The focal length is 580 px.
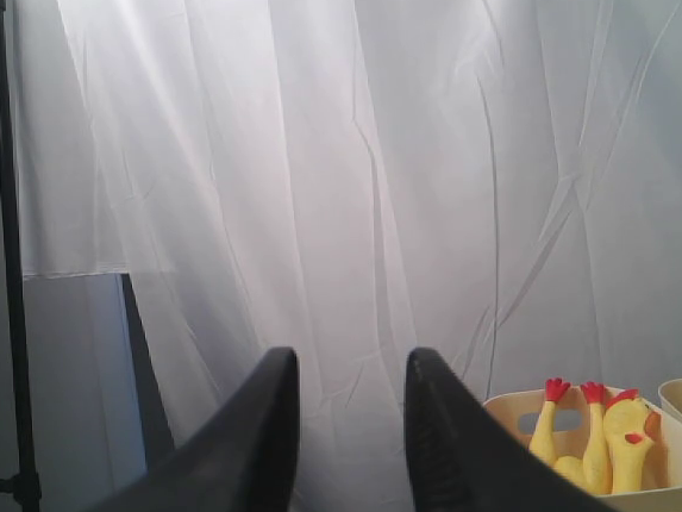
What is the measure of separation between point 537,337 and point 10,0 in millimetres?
895

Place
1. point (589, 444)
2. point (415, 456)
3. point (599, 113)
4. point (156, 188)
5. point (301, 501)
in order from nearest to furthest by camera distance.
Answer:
1. point (415, 456)
2. point (589, 444)
3. point (599, 113)
4. point (156, 188)
5. point (301, 501)

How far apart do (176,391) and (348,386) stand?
297 mm

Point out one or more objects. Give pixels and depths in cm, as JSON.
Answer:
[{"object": "curtain", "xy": [324, 151], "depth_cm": 81.1}]

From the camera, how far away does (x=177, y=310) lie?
3.071ft

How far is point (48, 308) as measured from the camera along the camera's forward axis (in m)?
1.062

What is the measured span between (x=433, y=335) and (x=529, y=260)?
0.170 metres

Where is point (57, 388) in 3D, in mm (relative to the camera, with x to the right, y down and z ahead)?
(-519, 242, 1102)

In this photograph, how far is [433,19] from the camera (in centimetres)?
76.3

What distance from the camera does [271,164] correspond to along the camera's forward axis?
827mm

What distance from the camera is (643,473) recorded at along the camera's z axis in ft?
1.948

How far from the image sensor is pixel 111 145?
0.886m

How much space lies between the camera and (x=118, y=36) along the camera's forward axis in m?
0.837

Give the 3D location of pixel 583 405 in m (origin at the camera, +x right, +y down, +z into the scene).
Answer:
(0.283, 0.174, 0.694)

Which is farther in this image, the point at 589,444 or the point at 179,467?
the point at 589,444

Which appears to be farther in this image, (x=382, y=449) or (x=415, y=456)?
(x=382, y=449)

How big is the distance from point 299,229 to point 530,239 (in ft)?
1.061

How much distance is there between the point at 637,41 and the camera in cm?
74.6
